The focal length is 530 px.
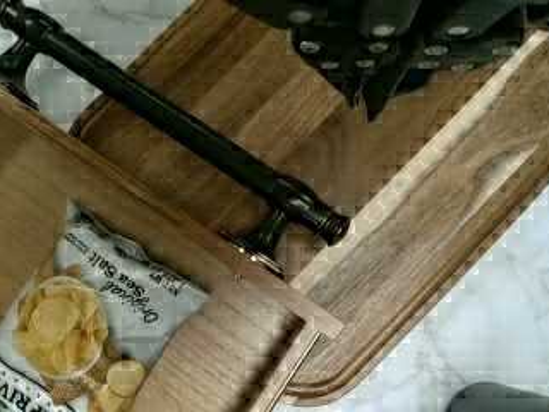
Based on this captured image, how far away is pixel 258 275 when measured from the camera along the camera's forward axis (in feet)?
1.05

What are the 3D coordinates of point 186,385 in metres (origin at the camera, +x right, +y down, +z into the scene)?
(-0.065, 0.133, 0.392)

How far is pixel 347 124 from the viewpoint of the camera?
43.6 cm

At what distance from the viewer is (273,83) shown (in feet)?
1.45

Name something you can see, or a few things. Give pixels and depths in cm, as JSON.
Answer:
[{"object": "white crisp bag", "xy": [86, 327], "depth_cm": 35.0}, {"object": "black bar handle", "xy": [170, 115], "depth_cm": 36.6}]

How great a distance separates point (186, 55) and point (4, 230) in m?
0.20

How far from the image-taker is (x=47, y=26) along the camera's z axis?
1.257ft

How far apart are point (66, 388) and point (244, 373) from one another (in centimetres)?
12.4

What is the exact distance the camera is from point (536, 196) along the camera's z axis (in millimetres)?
425

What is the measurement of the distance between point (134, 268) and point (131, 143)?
12.4 cm

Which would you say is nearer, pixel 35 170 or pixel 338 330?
pixel 338 330

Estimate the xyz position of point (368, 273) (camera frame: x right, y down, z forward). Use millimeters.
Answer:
(73, 53, 419)

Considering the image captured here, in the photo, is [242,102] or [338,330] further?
[242,102]

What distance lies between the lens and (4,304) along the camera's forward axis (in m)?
0.40

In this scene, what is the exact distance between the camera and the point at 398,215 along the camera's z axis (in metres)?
0.42

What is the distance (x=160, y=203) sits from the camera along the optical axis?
33.5 cm

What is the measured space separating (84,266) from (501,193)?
1.053ft
